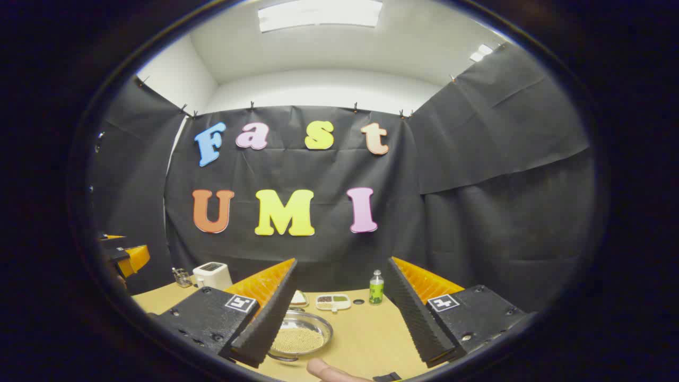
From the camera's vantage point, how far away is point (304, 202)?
3.314ft

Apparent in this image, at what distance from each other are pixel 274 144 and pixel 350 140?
518mm

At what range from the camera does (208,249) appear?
0.768m

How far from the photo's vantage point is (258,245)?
0.901 m

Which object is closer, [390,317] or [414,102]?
[390,317]

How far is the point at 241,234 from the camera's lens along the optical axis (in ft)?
2.872

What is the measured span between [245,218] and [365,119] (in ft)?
3.762

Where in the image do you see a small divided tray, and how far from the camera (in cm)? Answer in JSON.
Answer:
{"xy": [332, 302], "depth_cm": 65.7}

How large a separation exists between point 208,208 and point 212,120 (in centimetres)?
70.4

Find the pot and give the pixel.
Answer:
(299, 335)

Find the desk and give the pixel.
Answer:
[371, 334]

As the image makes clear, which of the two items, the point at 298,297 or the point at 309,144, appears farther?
the point at 309,144

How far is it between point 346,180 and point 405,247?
0.633 metres

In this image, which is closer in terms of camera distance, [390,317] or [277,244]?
[390,317]

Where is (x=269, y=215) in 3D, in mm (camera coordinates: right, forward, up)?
(-424, 953, -137)

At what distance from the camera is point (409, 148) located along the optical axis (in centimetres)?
115.3

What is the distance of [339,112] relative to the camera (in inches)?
45.76

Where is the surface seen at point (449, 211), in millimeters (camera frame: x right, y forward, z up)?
(613, 825, -109)

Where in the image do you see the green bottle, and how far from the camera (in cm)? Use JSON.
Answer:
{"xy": [376, 286], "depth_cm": 61.8}

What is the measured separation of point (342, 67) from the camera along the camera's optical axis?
1521 mm

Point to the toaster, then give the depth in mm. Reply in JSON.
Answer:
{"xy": [212, 275], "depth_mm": 524}

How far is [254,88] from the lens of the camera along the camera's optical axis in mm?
1137
